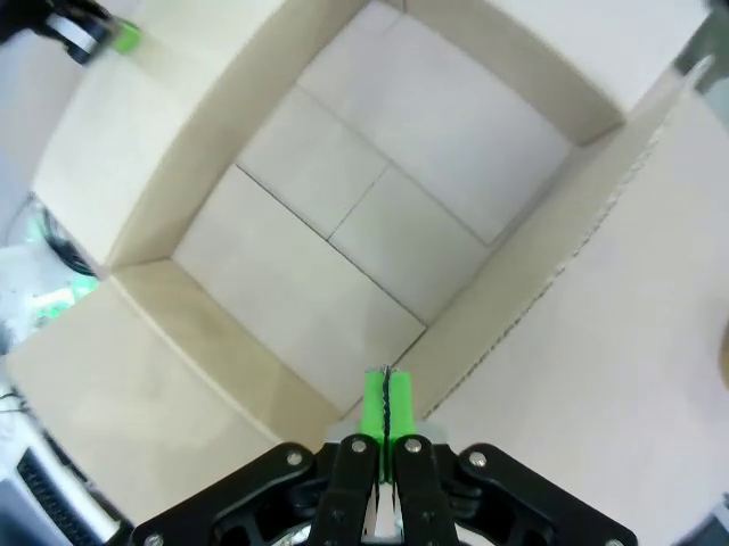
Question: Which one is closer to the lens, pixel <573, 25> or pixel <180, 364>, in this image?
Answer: Pixel <573, 25>

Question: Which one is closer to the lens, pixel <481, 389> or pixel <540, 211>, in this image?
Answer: Pixel <540, 211>

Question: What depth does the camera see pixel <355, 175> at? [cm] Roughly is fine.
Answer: Approx. 36 cm

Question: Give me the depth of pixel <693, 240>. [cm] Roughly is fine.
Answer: Approx. 32 cm

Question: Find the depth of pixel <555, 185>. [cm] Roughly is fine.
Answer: Approx. 32 cm

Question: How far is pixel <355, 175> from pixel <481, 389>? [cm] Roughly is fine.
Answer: Approx. 23 cm

